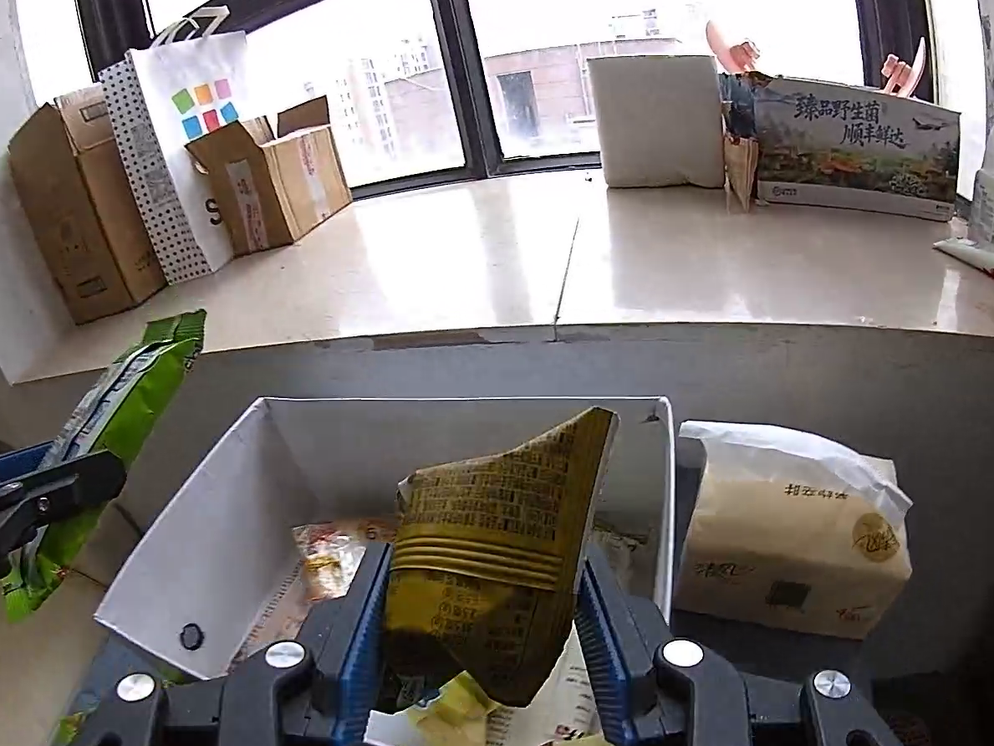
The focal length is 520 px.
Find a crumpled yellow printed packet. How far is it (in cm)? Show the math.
Position in the image: (506, 516)
Endpoints: (399, 521), (580, 563)
Size in the image = √((580 − 399)² + (563 − 521)²) = 186 px
Actual size ≈ 4.0 cm
Depth = focal length × actual size / size in the image = 520 × 4.0 / 186 = 11.2 cm
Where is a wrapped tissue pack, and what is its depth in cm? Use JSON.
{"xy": [790, 541], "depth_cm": 22.8}
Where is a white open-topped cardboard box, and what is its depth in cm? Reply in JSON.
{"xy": [221, 516], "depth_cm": 32.4}
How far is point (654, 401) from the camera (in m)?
0.275
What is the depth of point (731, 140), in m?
0.456
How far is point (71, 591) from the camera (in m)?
0.741
